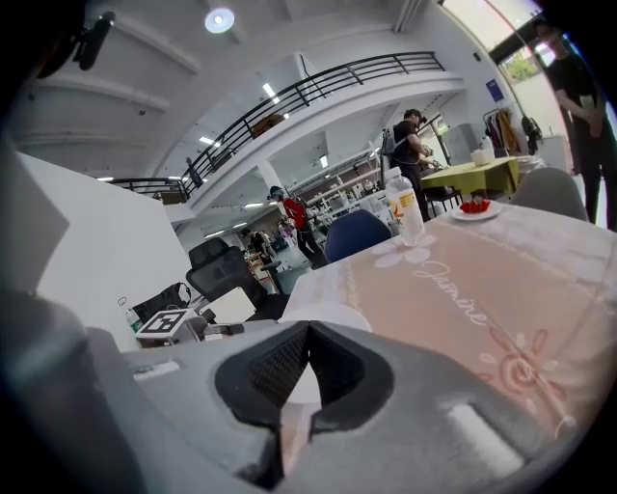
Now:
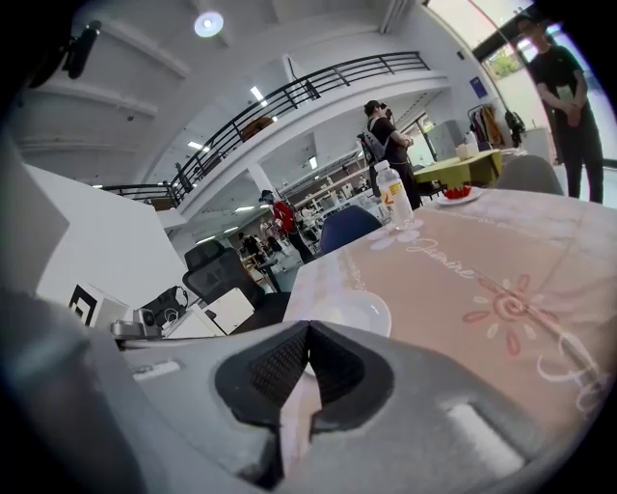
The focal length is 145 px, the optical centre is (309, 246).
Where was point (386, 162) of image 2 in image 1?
[397, 169]
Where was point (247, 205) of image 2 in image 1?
[256, 201]
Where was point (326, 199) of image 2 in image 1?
[335, 199]
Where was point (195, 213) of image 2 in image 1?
[204, 208]
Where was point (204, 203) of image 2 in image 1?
[214, 198]
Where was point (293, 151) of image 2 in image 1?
[304, 150]
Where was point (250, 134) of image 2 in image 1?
[260, 131]
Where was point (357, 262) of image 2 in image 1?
[357, 281]
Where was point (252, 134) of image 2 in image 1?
[262, 131]
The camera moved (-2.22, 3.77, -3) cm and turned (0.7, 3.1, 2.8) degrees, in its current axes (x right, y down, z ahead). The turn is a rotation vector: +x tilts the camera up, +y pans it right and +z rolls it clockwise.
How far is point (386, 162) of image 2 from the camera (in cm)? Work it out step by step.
Same point in image 1: (397, 169)
Lens distortion: too large to triangulate
Depth by eye ≈ 32.5 cm
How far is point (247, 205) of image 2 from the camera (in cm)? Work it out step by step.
Same point in image 1: (256, 201)
Lens distortion: small
Without the rotation = (256, 201) rotated by (-0.7, -3.1, -2.8) degrees = (245, 205)
Shift in x = 245 − 247 = -2 px, too small to triangulate
Depth by eye ≈ 451.9 cm
